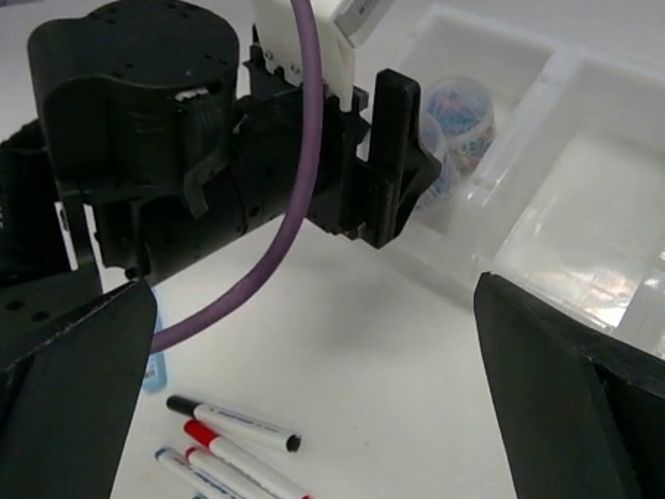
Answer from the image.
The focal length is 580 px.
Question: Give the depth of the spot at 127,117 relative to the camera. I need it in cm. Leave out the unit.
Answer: 19.6

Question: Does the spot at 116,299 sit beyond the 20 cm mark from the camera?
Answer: No

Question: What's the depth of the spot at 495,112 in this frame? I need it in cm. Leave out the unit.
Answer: 45.0

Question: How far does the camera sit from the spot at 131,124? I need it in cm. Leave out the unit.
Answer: 19.8

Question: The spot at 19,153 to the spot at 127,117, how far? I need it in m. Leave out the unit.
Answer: 0.075

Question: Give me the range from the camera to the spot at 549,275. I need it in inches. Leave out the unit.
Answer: 16.6

